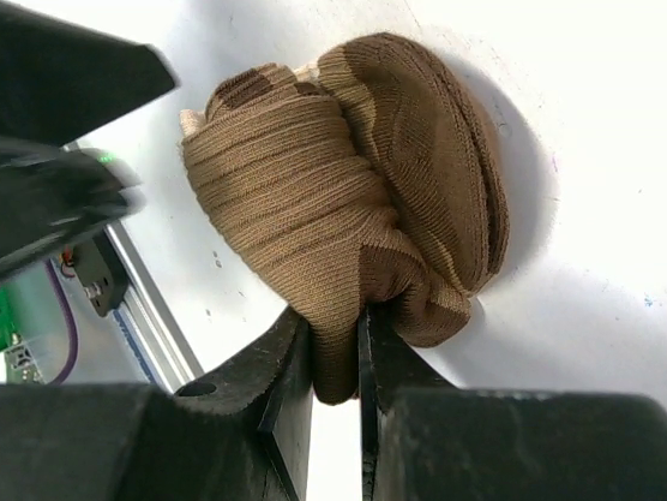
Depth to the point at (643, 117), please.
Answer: About 9.1 centimetres.
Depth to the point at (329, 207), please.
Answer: About 11.6 centimetres.
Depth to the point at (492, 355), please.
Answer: About 13.6 centimetres.
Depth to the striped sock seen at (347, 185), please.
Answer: About 11.8 centimetres.
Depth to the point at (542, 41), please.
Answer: About 9.9 centimetres.
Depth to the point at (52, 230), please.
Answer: About 9.6 centimetres.
